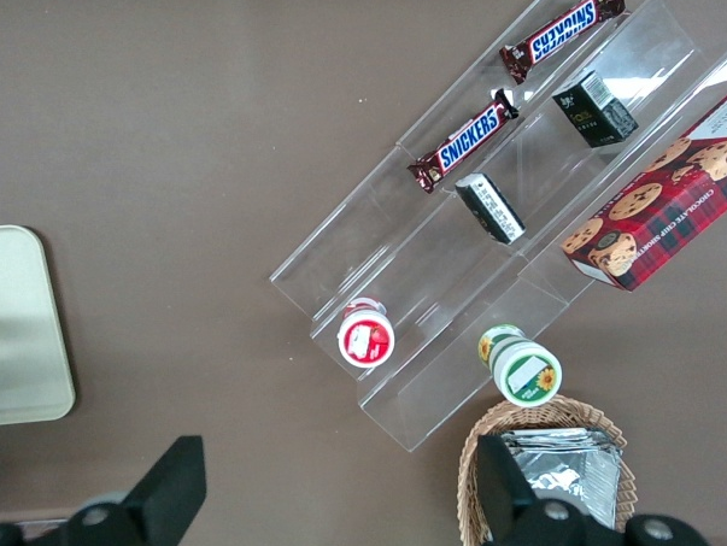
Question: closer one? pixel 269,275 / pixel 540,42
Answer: pixel 540,42

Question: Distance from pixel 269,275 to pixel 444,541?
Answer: 44.3 cm

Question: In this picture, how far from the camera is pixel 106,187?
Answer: 59.1 cm

